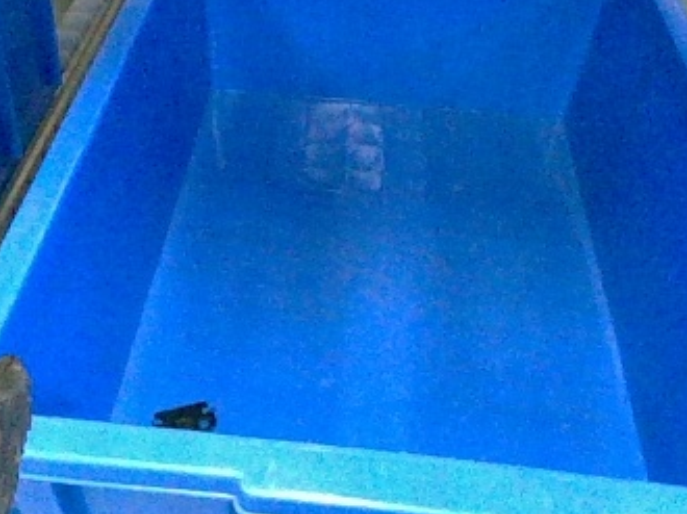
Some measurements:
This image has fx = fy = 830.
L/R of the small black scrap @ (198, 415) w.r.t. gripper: Left.
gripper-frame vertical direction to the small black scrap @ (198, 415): Down.
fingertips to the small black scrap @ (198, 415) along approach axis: 29.0 centimeters.
